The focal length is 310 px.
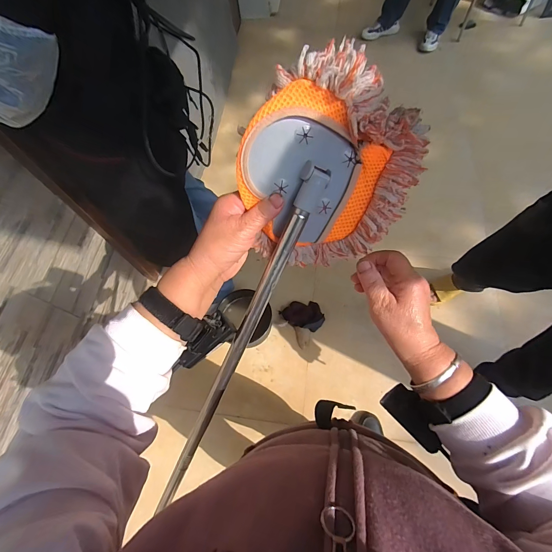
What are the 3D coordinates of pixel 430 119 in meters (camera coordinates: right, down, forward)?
(0.763, -0.773, 1.505)

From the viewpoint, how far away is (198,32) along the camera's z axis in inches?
53.12

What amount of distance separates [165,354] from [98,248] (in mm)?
913

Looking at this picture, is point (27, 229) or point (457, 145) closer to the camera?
point (27, 229)

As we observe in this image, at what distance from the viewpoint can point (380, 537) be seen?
17.8 cm

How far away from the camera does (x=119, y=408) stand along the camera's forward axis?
25.8 cm

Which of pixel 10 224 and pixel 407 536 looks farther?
pixel 10 224

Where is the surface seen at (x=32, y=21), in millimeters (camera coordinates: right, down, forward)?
(-330, -346, 414)

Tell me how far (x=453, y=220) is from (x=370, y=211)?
1.165 m

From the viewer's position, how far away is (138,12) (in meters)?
0.517

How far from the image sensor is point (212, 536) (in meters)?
0.183

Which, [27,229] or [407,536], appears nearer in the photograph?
[407,536]

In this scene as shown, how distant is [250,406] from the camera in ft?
3.590

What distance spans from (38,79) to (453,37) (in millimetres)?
2039

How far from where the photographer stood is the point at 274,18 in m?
2.011

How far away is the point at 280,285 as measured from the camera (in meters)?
1.219

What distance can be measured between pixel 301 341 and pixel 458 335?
0.592 m

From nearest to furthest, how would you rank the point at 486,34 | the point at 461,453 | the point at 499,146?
the point at 461,453 < the point at 499,146 < the point at 486,34

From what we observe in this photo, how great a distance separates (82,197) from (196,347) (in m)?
0.837

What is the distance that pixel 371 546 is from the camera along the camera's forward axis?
0.568 ft

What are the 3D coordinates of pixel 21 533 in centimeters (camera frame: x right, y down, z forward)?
(-14.9, 15.0, 17.8)

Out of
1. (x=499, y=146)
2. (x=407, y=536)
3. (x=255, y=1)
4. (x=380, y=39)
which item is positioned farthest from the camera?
(x=255, y=1)

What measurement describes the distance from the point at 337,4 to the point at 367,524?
102.03 inches
